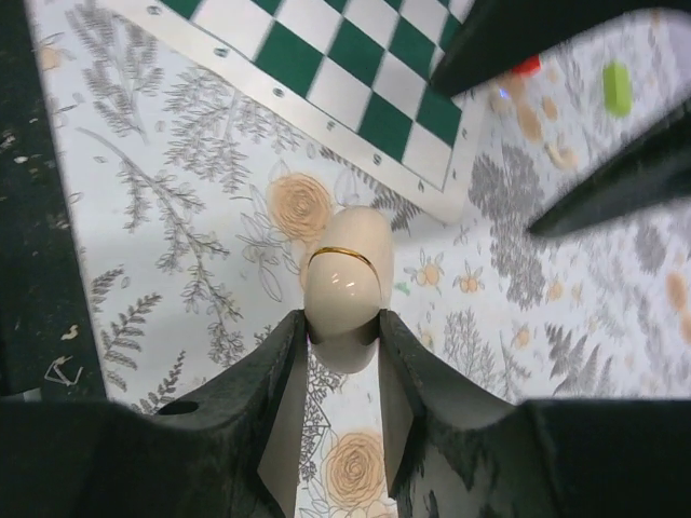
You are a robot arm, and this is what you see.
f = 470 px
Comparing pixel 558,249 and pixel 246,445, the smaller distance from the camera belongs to pixel 246,445.
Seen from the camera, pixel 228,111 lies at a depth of 0.25 metres.
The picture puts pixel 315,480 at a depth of 0.24 metres.
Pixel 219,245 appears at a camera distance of 0.24 metres.
